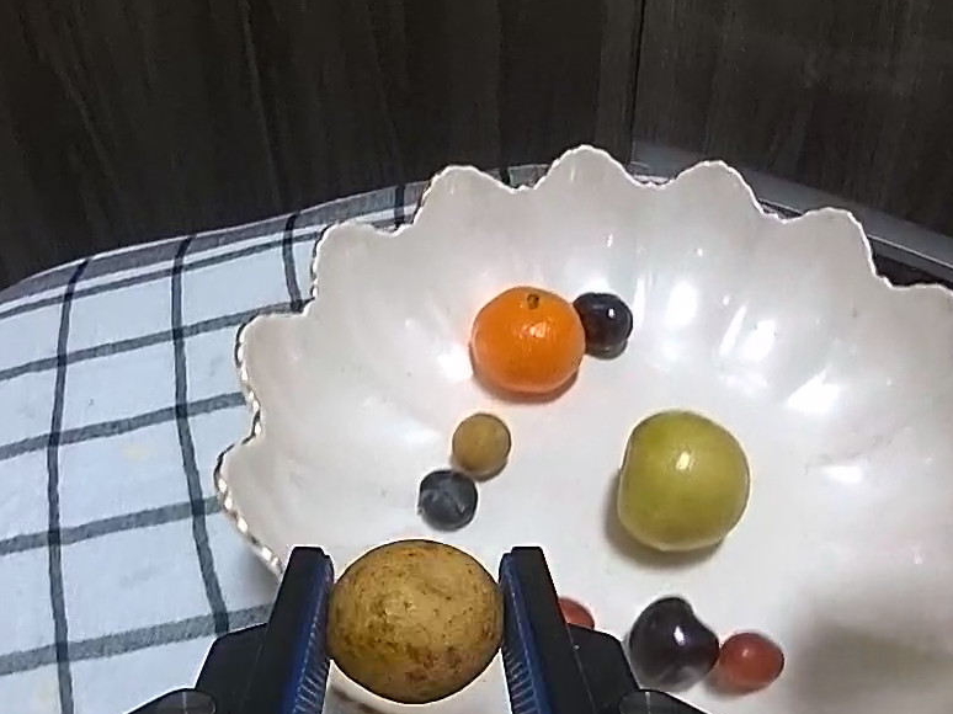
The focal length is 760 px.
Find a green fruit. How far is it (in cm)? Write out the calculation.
Location: (686, 475)
Endpoints: (671, 551), (698, 414)
Size in the image = sqrt((698 - 671)^2 + (551 - 414)^2) = 140 px
True size ≈ 4.6 cm
Distance = focal length * true size / size in the image = 760 * 4.6 / 140 = 25.0 cm
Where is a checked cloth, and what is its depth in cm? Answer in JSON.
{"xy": [9, 548], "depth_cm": 27.0}
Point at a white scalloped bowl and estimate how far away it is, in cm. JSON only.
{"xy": [871, 553], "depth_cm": 23.9}
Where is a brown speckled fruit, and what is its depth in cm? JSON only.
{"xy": [413, 614], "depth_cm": 10.2}
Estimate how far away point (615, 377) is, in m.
0.318
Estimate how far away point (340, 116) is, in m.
0.709
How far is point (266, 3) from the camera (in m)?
0.657
